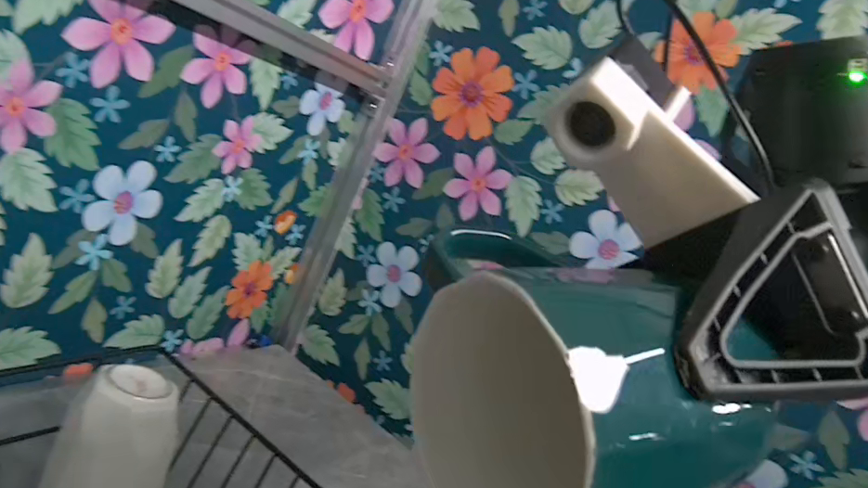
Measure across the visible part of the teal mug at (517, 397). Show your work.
True span ~ 9.4 cm
Edges: (419, 447), (683, 314)
Span in pixels = sqrt((683 - 419)**2 + (447 - 314)**2) = 296 px
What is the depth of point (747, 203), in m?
0.24
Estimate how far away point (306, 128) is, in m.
0.83
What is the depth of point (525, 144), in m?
0.82
